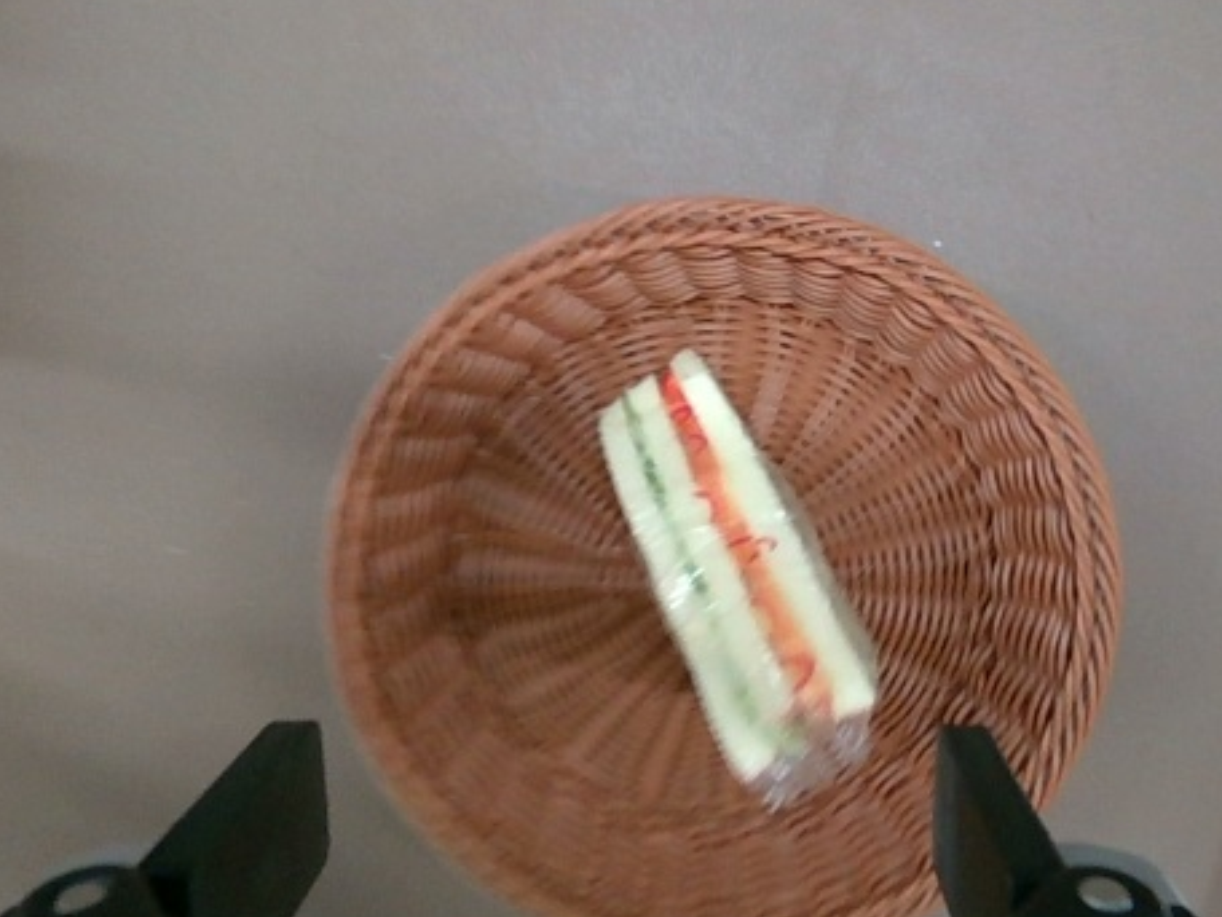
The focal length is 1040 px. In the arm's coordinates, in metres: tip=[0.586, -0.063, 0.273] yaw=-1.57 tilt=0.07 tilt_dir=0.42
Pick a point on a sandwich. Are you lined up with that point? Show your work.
Sandwich: at (735, 569)
Spot straight below the gripper: (691, 503)
Error right in the image ~ 0.015 m
Error up in the image ~ -0.018 m
Image right, in the arm's axes = (cos(yaw), sin(yaw)) = (cos(-1.57), sin(-1.57)) = (0.001, -1.000)
Image up, in the arm's axes = (-sin(yaw), cos(yaw)) = (1.000, 0.001)
Move = error right * image right + error up * image up = 0.015 * (0.001, -1.000) + (-0.018) * (1.000, 0.001) = (-0.018, -0.015) m
Goal = tip + move = (0.586, -0.063) + (-0.018, -0.015) = (0.568, -0.078) m
Distance to move = sqrt((-0.018)**2 + (-0.015)**2) = 0.023 m
Lined up (within 0.02 m)? 0.023 >= 0.02, so no
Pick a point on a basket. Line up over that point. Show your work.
Basket: at (976, 438)
Spot straight below the gripper: (691, 503)
Error right in the image ~ 0.109 m
Error up in the image ~ 0.014 m
Image right, in the arm's axes = (cos(yaw), sin(yaw)) = (cos(-1.57), sin(-1.57)) = (0.001, -1.000)
Image up, in the arm's axes = (-sin(yaw), cos(yaw)) = (1.000, 0.001)
Move = error right * image right + error up * image up = 0.109 * (0.001, -1.000) + 0.014 * (1.000, 0.001) = (0.014, -0.109) m
Goal = tip + move = (0.586, -0.063) + (0.014, -0.109) = (0.600, -0.172) m
Distance to move = sqrt(0.014**2 + (-0.109)**2) = 0.110 m
Lined up before moving (within 0.02 m)? 0.110 >= 0.02, so no
